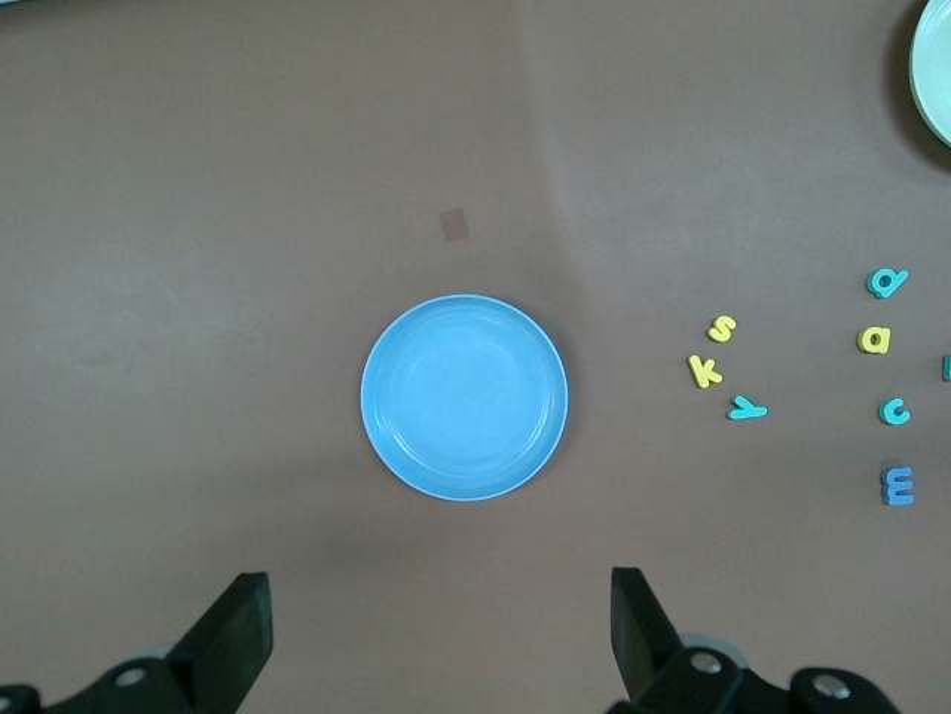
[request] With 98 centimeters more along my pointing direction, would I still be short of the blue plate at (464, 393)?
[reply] Nope.
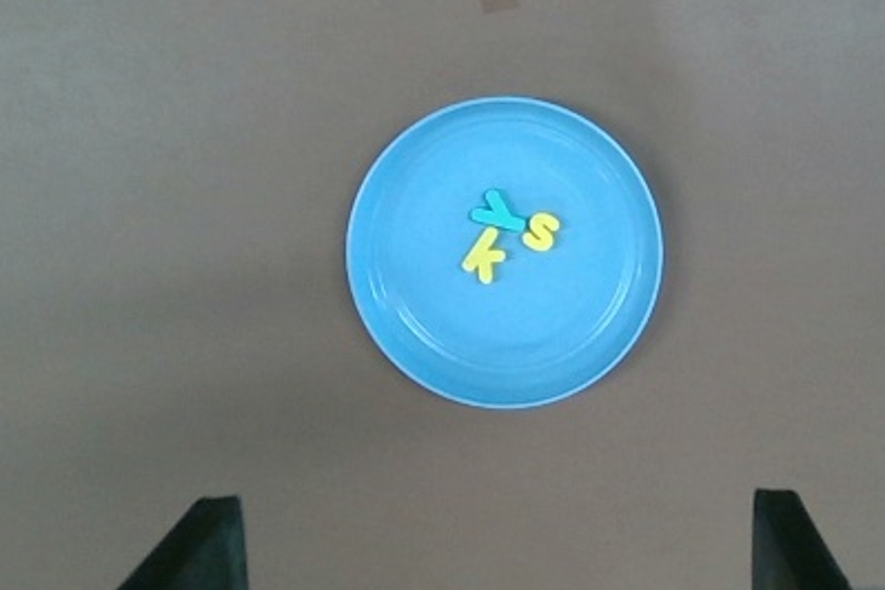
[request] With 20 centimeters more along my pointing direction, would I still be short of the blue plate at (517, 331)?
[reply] Yep.
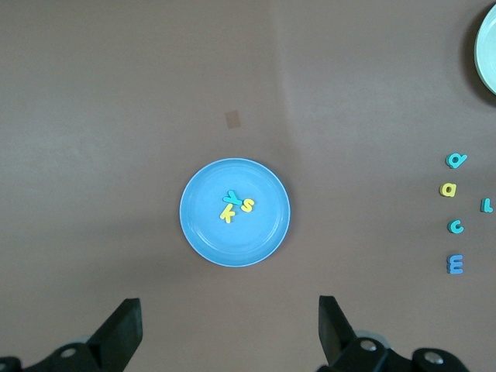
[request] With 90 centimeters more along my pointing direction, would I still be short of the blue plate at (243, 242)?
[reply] Nope.
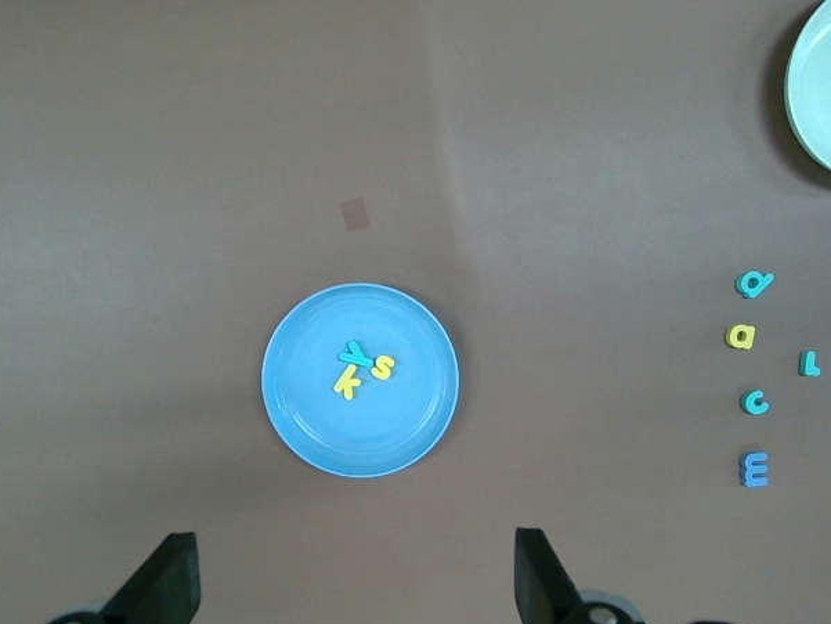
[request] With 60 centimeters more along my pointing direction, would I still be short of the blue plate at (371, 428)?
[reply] Nope.
